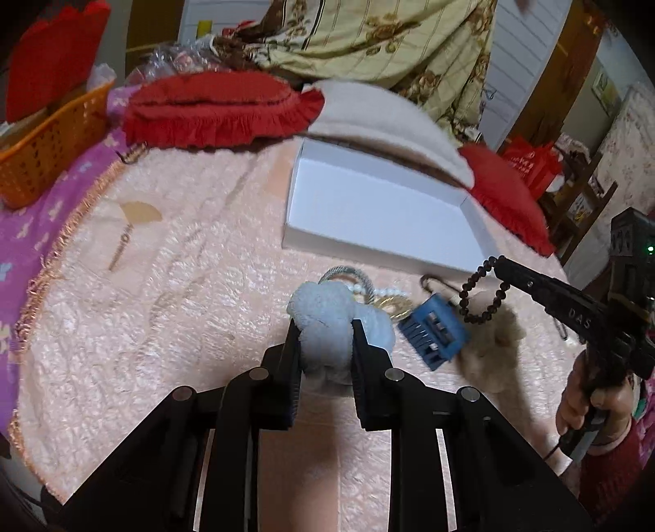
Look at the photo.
- How far does the red fringed cushion @ x=213, y=110 lie from the point of view of this shot?
- 29.9 cm
- The cream pillow @ x=380, y=119 vs the surface at x=461, y=346, which is nearer the lens?
- the surface at x=461, y=346
- Estimate the distance between the camera and the light blue plush scrunchie @ x=327, y=310.
- 12.0 cm
- What's the spatial distance between the surface at x=205, y=141 and the red fringed cushion @ x=213, y=110?
- 5.3 cm
- depth from camera for the surface at x=506, y=95
- 81.2 cm
- Estimate the distance between the camera and the surface at x=373, y=232.
- 31.6 cm
- Give the 3D distance separating the cream pillow @ x=380, y=119 and the light blue plush scrunchie @ x=327, y=310.
- 44.3 cm
- I need to know which of the surface at x=166, y=259 and the surface at x=330, y=255 is farther from the camera.
- the surface at x=330, y=255
